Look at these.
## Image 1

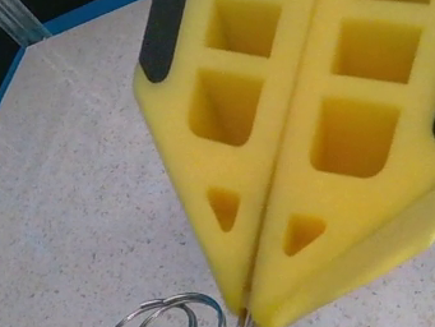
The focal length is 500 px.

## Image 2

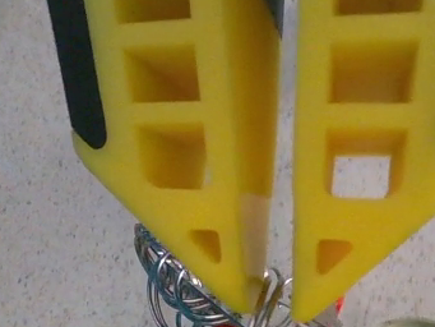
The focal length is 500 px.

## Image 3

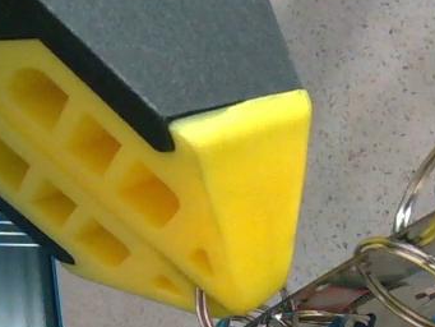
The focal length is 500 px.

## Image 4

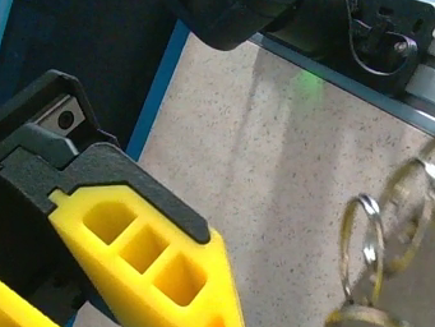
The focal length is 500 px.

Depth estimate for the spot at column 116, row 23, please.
Depth: 67.8 centimeters.
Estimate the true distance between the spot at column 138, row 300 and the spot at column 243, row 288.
37.0 centimeters or so.
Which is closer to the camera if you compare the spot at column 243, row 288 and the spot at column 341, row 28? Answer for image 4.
The spot at column 341, row 28 is the nearer one.
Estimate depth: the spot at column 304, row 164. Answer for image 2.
That's 6.8 centimeters.
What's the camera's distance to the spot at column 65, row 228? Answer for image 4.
Estimated at 11.8 centimeters.
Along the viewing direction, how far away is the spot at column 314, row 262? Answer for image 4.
Maybe 40.5 centimeters.
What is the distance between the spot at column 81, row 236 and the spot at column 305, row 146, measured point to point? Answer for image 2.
Estimated: 36.7 centimeters.
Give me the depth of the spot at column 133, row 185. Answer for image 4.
Depth: 12.6 centimeters.
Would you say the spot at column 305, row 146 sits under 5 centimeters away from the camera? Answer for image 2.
no
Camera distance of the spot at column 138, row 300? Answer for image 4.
Roughly 11.4 centimeters.
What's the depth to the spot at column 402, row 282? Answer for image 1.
Roughly 29.7 centimeters from the viewpoint.
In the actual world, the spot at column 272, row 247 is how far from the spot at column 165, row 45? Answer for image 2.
26.5 centimeters
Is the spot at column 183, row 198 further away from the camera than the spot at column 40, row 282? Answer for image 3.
no
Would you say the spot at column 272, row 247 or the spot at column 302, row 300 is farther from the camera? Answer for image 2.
The spot at column 272, row 247 is the more distant one.
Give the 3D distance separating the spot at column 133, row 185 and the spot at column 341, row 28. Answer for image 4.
I get 32.3 centimeters.
